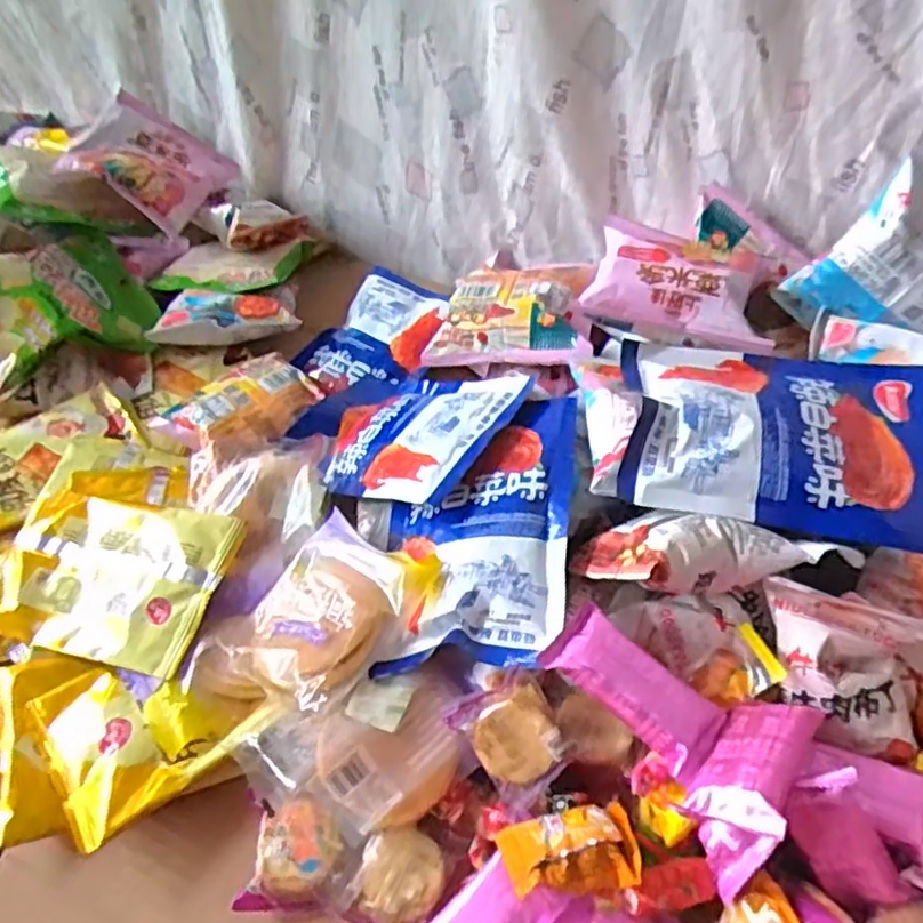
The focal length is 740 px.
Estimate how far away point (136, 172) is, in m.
0.645
